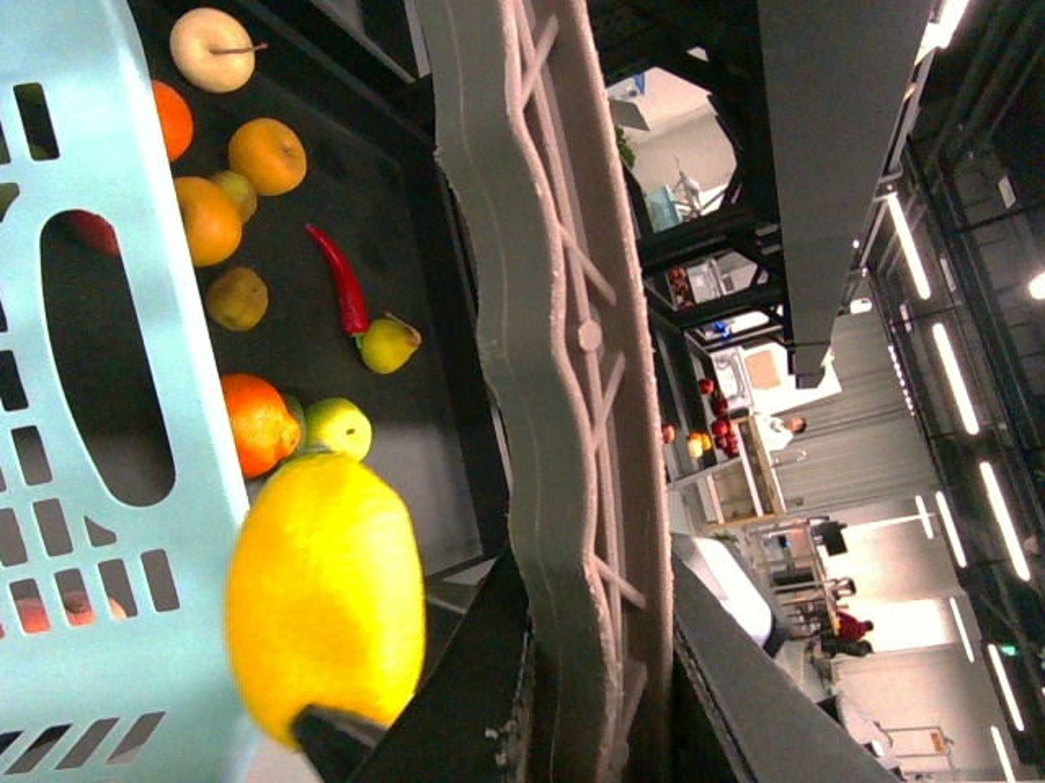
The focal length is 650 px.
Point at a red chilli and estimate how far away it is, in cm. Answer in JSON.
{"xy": [340, 281], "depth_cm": 80.8}
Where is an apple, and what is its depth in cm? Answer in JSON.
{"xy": [213, 46], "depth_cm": 64.7}
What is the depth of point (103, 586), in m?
0.22
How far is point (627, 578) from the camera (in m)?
0.07
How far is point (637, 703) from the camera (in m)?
0.07
